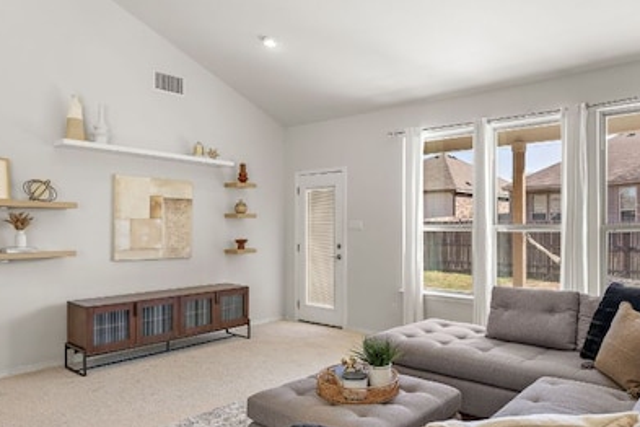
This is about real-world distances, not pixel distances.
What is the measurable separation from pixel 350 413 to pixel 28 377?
3.29m

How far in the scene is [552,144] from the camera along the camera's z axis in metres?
4.44

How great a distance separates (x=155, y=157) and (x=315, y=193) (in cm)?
197

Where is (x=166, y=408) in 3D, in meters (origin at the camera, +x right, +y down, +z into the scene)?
(-1.03, 1.33, 3.46)

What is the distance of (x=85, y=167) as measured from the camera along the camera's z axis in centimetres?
481

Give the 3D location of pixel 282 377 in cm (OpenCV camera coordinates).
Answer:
(-30, 135, 411)

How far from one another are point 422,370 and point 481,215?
79.7 inches

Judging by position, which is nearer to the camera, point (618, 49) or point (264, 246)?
point (618, 49)

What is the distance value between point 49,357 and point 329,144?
3623 mm

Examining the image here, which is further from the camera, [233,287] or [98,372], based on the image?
[233,287]

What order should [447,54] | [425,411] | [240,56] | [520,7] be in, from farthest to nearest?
[240,56]
[447,54]
[520,7]
[425,411]

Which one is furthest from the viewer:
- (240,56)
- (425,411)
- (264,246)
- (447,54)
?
(264,246)

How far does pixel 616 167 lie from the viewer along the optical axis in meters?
4.02

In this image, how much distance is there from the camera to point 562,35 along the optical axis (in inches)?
147

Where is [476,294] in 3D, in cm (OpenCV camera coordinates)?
(150, 77, 466)

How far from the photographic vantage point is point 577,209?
4042 mm

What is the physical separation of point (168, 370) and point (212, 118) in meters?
2.82

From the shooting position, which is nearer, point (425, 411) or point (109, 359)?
point (425, 411)

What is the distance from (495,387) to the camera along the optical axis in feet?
9.43

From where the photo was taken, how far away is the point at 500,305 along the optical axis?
3503 millimetres

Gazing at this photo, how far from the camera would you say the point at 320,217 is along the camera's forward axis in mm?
6245

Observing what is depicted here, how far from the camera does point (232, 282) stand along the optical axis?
19.5 feet

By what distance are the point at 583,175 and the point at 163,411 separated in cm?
369
